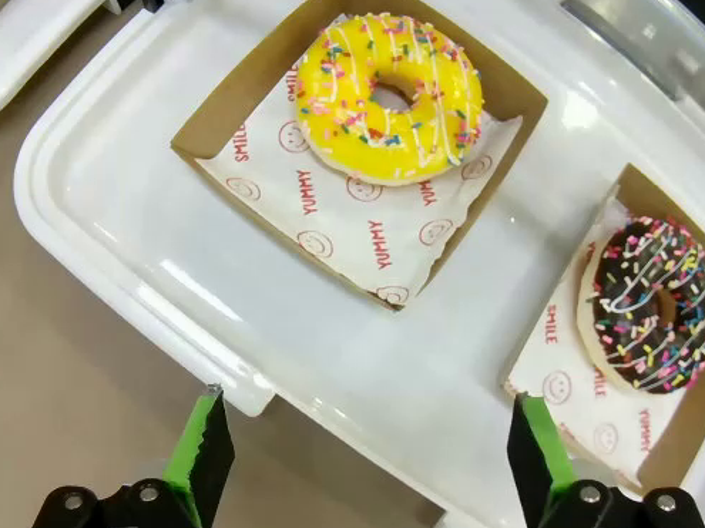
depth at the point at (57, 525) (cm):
8.3
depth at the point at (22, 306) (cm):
23.3
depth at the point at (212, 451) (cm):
12.7
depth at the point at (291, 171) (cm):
25.1
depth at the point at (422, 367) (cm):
24.5
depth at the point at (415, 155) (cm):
23.2
